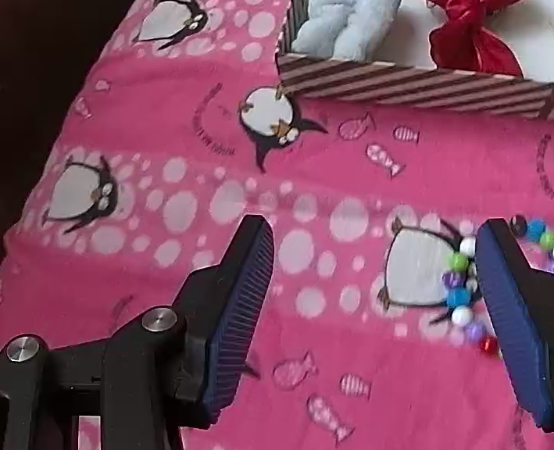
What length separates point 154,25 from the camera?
0.299 meters

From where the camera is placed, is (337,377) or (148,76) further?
(148,76)

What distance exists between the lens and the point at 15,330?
232 mm

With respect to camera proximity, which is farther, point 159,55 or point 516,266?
point 159,55

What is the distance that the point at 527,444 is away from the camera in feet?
0.589

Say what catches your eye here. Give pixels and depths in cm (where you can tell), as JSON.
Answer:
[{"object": "striped tray", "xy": [424, 87], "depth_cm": 22.9}, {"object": "multicoloured bead bracelet", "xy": [469, 293]}]

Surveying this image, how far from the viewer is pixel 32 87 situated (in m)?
0.389

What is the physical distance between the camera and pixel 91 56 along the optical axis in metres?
0.462

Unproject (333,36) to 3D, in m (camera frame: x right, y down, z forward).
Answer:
(0.027, -0.096, 0.231)

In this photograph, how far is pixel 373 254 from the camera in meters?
0.225

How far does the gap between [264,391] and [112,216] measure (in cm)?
11.9

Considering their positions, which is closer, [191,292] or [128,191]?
[191,292]

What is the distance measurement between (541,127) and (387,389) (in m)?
0.163

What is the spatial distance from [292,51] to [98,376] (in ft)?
0.661

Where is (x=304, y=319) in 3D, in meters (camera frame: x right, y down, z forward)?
(0.011, 0.044, 0.219)

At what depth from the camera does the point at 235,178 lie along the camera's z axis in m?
0.245

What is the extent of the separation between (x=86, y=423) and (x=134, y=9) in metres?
0.268

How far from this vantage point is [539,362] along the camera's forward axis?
0.231ft
